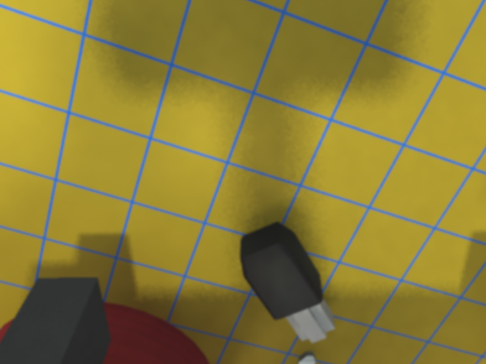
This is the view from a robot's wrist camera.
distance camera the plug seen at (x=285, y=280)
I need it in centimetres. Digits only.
14.4
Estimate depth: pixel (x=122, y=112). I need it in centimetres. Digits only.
13.4
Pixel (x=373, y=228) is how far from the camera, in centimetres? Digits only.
15.1
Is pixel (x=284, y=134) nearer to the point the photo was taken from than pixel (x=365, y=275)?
Yes
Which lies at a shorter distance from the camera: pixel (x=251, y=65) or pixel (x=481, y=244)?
pixel (x=251, y=65)
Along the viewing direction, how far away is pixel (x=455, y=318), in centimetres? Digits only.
16.9
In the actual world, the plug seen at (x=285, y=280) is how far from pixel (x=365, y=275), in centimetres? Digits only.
3.1
